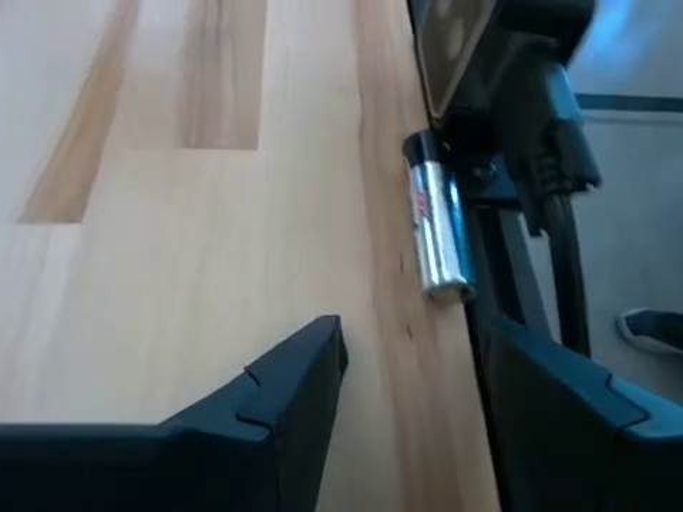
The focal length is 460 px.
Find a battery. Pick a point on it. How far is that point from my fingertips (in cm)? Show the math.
Where the fingertips would meet: pixel (412, 340), depth ≈ 11.0 cm
Battery: pixel (440, 232), depth ≈ 11.2 cm
Ahead = object depth − fingertip depth = 11.2 − 11.0 = 0.2 cm
Right of the fingertips ≈ 0.7 cm
Down from the fingertips ≈ -2.6 cm
Total distance = √(ahead² + right² + down²) = √(0.2² + 0.7² + (-2.6)²) = 2.7 cm
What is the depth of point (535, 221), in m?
0.10
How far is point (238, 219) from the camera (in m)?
0.12
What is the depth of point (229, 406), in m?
0.07
